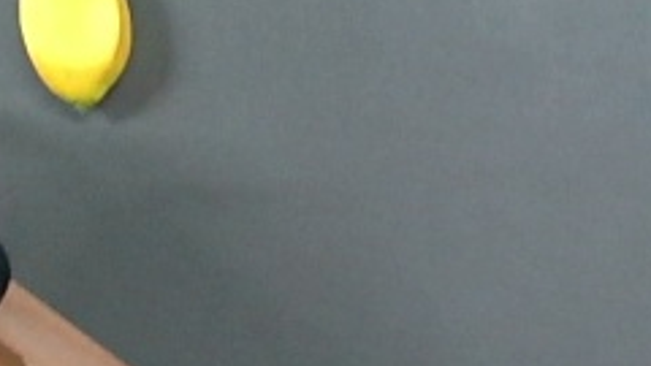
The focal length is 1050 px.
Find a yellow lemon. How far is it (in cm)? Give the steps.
Location: (74, 9)
Endpoints: (23, 39), (130, 8)
Apparent size = sqrt((130 - 23)**2 + (39 - 8)**2) = 111 px
Real size ~ 5.8 cm
Distance = focal length * real size / apparent size = 1050 * 5.8 / 111 = 54.9 cm
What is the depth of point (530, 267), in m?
0.62
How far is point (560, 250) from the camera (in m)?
0.62
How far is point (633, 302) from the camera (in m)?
0.63
